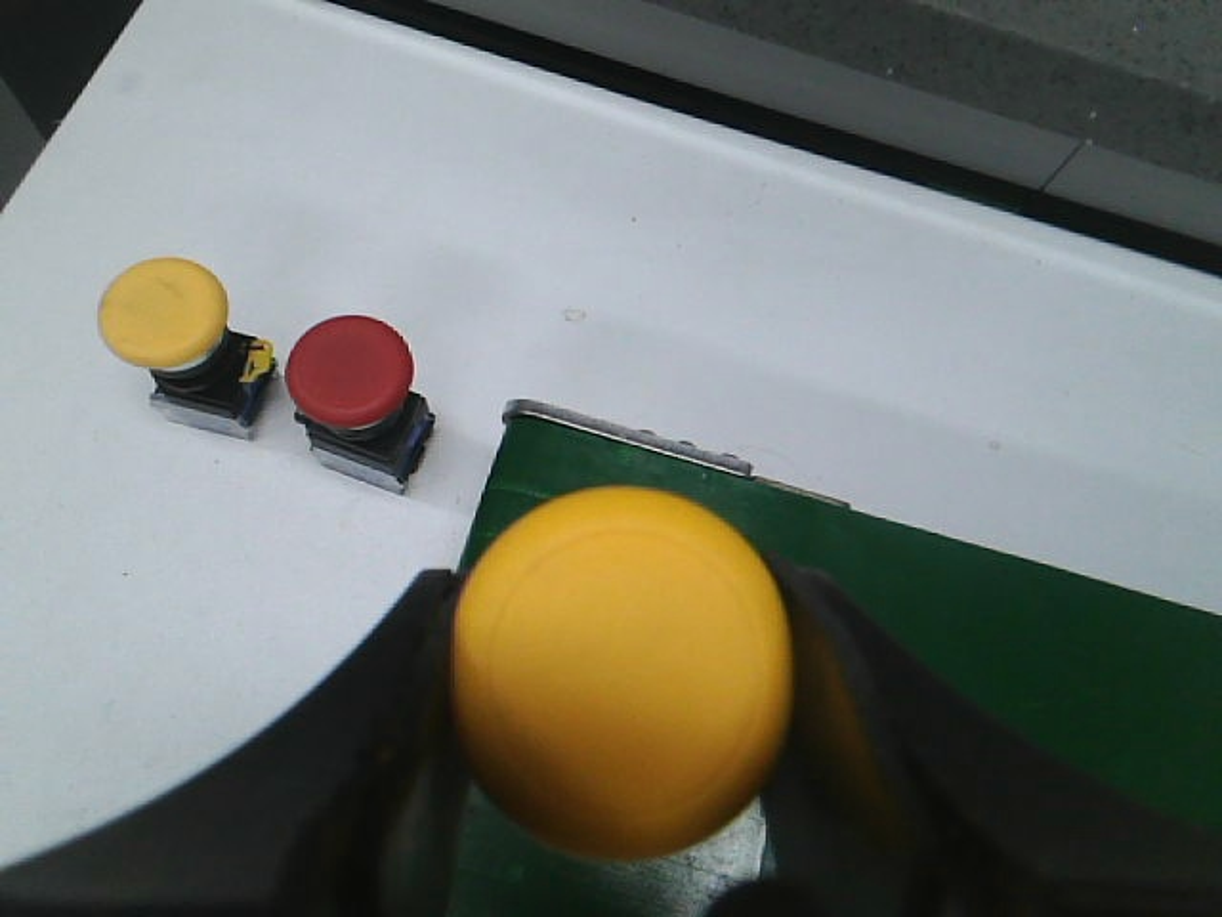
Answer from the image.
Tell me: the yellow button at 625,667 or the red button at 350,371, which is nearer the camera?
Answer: That would be the yellow button.
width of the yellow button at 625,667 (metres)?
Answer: Something like 0.038m.
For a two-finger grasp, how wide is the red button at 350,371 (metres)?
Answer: Roughly 0.038m.
